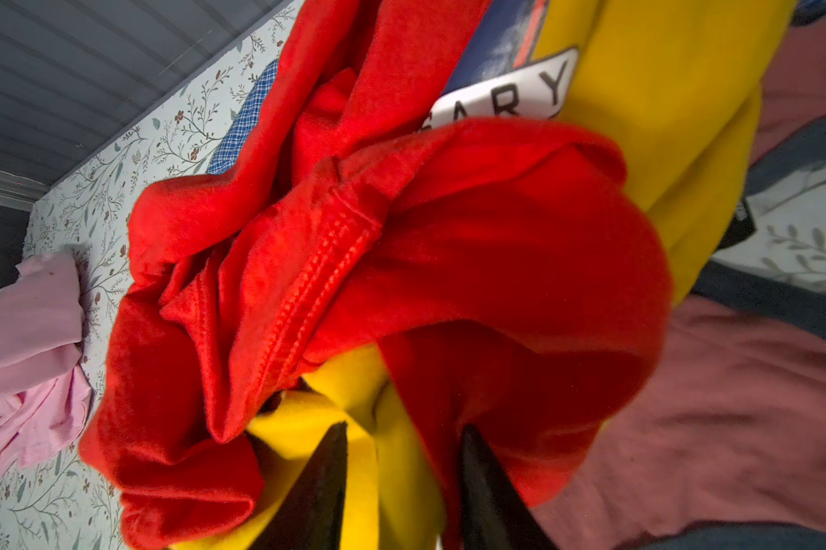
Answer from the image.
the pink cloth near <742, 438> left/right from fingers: Right by 5.5 inches.
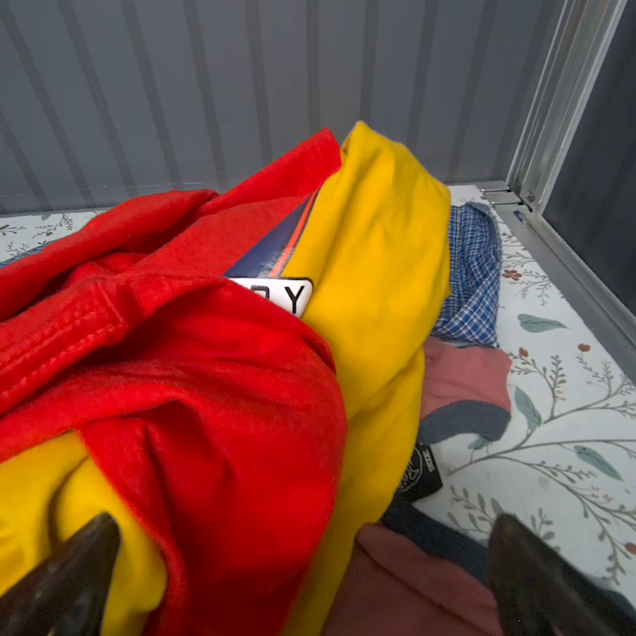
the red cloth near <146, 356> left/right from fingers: Left by 2.0 inches.
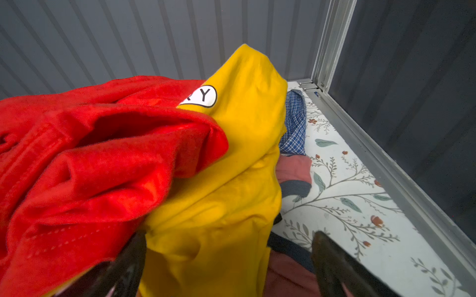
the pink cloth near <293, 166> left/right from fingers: Right by 3.4 inches.
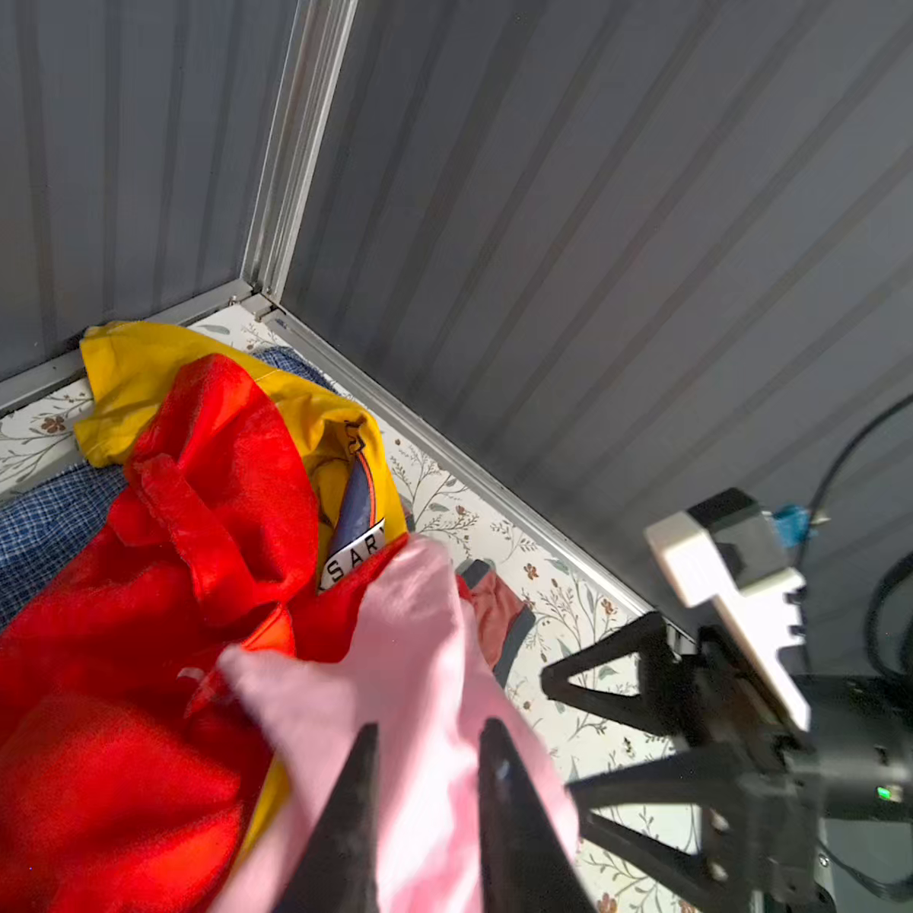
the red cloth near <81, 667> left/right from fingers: Left by 6.7 inches.
